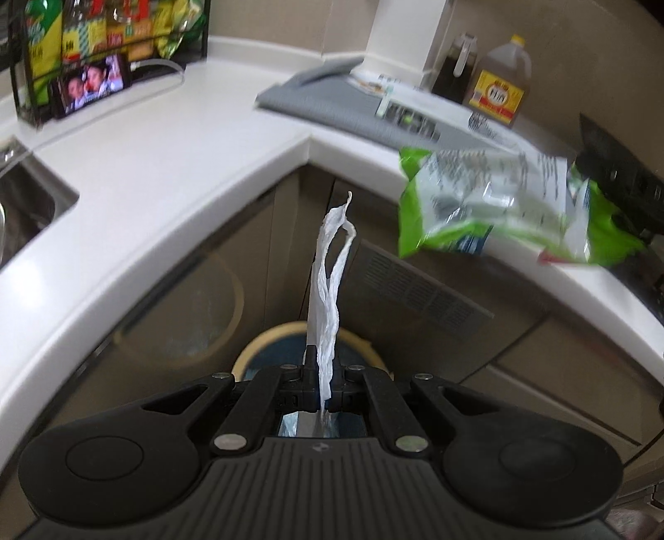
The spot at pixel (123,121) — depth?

318 millimetres

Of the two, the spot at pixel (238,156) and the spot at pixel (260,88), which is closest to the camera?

The spot at pixel (238,156)

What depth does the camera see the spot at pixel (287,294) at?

604 millimetres

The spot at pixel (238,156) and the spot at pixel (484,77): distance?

638 millimetres

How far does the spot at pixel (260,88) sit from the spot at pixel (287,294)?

389 millimetres

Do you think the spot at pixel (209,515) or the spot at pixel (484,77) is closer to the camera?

The spot at pixel (209,515)

